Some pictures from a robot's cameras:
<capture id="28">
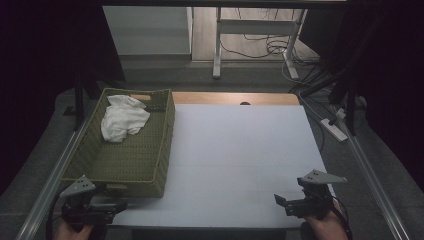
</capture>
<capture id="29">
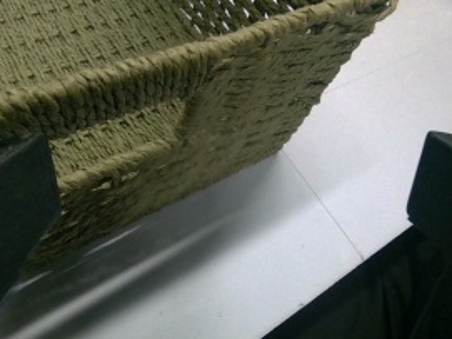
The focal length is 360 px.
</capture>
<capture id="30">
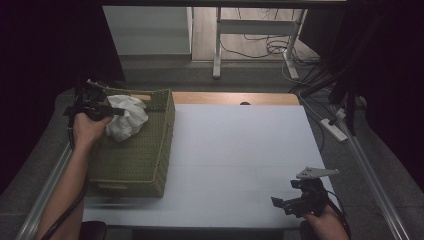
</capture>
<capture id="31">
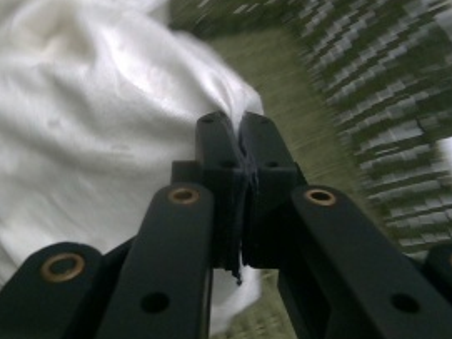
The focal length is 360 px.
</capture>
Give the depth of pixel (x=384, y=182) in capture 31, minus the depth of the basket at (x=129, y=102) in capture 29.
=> 16.5 centimetres
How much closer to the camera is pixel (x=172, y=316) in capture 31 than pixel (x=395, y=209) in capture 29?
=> 18.4 centimetres
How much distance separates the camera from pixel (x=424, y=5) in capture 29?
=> 36.7 centimetres
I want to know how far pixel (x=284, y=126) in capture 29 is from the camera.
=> 19.2 centimetres
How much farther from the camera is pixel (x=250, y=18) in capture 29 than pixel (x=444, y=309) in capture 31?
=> 15.4 centimetres
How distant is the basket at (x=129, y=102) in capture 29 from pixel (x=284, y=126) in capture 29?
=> 11.3 centimetres
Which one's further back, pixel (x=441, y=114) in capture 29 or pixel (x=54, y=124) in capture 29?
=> pixel (x=441, y=114) in capture 29
